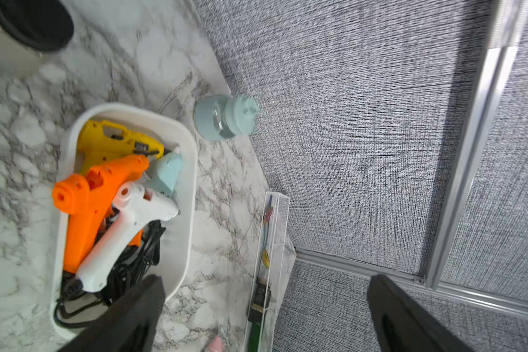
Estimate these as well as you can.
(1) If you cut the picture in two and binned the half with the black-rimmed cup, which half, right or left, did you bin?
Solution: left
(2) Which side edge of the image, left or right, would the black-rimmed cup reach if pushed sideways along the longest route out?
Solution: right
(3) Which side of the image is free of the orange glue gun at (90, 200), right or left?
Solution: right
